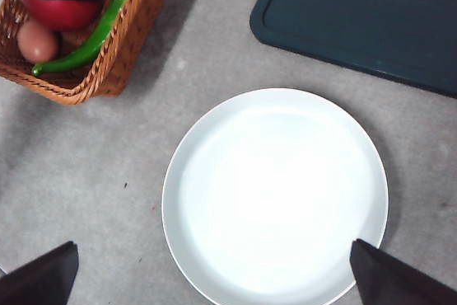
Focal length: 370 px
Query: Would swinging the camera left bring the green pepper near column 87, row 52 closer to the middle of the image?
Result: Yes.
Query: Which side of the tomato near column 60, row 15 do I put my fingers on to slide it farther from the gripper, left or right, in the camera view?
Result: Right.
